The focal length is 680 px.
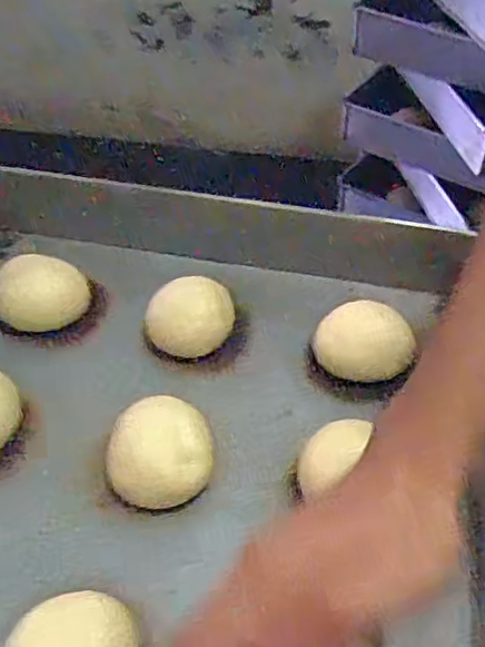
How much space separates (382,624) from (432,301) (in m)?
0.259

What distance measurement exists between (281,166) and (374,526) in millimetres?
260

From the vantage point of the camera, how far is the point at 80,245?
578 millimetres

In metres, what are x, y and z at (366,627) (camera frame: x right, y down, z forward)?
(0.067, 0.163, 0.365)

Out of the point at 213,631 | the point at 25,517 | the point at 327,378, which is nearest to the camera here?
the point at 213,631

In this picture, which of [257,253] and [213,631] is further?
[257,253]

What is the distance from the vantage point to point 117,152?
0.524 m

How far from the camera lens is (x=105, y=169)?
53.9cm

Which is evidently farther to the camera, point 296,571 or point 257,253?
point 257,253

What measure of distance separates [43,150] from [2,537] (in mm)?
290

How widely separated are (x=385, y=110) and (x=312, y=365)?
18.2 cm

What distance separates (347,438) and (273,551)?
0.082 m

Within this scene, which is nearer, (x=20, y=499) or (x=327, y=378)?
(x=20, y=499)

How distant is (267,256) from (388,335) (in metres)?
0.130

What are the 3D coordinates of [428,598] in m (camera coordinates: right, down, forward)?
(0.102, 0.150, 0.370)

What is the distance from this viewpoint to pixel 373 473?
16.33 inches

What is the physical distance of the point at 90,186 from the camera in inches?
21.73

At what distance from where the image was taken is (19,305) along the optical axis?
0.511m

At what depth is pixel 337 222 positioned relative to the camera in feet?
1.721

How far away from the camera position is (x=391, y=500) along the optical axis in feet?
1.330

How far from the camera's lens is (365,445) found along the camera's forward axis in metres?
0.419

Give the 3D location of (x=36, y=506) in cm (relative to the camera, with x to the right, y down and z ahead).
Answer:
(-12.3, 10.9, 42.0)

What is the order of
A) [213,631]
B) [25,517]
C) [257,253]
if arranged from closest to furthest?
[213,631], [25,517], [257,253]
